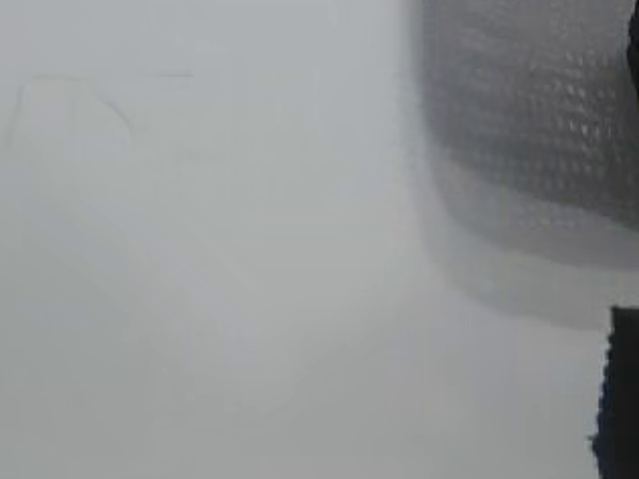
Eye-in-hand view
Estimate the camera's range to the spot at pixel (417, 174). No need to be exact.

The camera is 44 centimeters from the spot at pixel (417, 174).

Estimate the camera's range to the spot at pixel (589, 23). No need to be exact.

The camera is 50 centimeters from the spot at pixel (589, 23).

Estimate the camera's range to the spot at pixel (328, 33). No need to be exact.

The camera is 48 centimeters from the spot at pixel (328, 33).

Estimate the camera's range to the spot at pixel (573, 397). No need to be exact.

The camera is 39 centimeters from the spot at pixel (573, 397).

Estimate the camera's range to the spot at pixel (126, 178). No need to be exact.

The camera is 42 centimeters from the spot at pixel (126, 178).

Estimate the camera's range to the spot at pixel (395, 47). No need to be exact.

The camera is 48 centimeters from the spot at pixel (395, 47).

